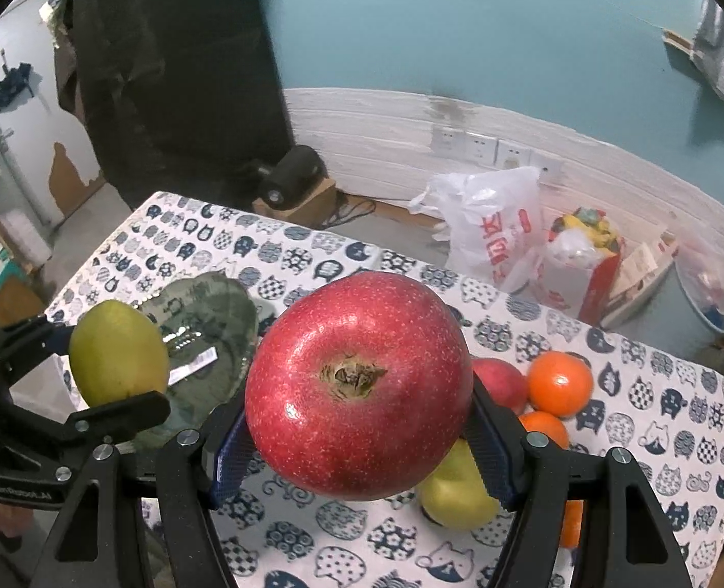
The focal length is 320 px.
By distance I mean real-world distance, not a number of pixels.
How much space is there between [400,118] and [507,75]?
1.040ft

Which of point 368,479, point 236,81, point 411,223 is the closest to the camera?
point 368,479

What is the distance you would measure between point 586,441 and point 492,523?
124 millimetres

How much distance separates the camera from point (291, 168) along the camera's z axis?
2.965 ft

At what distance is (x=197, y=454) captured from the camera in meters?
0.067

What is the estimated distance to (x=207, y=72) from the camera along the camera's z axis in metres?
0.602

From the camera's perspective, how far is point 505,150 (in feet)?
2.166

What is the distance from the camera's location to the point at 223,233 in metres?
0.469

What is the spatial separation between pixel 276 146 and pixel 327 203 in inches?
10.38

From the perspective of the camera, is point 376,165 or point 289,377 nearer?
point 289,377

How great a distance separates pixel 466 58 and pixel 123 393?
2.611 feet

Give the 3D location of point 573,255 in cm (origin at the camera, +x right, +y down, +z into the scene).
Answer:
(40.5, -7.5, 50.5)

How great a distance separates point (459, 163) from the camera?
75.9 cm

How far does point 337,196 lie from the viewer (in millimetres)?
1076

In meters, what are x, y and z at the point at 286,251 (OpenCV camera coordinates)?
(-0.101, -0.056, 0.410)

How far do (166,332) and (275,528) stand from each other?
30.1 cm

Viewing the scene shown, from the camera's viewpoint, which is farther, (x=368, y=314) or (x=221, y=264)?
(x=221, y=264)

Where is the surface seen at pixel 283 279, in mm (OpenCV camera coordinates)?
(-101, -19, 395)

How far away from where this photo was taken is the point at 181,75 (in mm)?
545

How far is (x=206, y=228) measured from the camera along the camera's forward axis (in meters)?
0.489

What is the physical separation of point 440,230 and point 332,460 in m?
0.788

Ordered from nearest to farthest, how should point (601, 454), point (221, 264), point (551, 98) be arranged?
point (601, 454)
point (221, 264)
point (551, 98)
